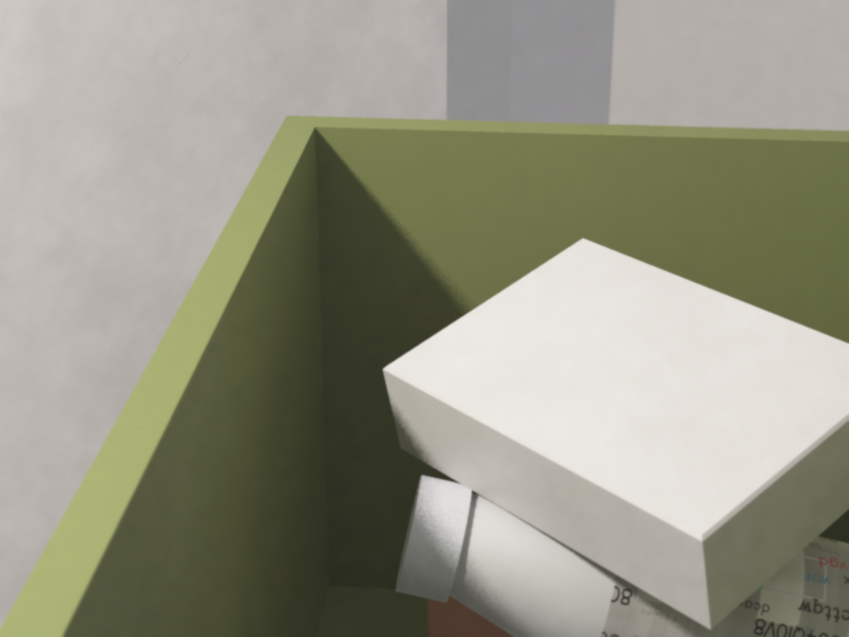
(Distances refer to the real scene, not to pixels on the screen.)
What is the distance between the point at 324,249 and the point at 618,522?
0.18 m

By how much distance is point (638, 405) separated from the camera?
0.37m

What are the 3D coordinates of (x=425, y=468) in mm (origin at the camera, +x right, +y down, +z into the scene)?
(0, 50, 528)

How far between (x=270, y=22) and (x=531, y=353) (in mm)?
562

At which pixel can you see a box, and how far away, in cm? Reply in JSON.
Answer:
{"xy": [638, 423], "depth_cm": 36.6}

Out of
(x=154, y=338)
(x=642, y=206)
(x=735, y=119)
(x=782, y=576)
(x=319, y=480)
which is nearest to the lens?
(x=782, y=576)

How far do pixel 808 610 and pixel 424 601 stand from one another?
18.8 cm

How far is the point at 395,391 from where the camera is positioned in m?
0.40

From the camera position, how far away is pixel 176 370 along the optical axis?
0.33 meters

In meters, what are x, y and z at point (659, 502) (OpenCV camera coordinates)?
(0.051, 0.040, 0.342)

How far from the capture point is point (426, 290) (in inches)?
19.71

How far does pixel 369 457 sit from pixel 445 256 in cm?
7.8

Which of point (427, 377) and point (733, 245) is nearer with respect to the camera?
point (427, 377)

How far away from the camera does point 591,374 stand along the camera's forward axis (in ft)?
1.26

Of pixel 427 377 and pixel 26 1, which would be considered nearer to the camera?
pixel 427 377

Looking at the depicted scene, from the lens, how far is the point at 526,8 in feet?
5.42

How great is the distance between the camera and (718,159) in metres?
0.47

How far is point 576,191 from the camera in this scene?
0.48 metres
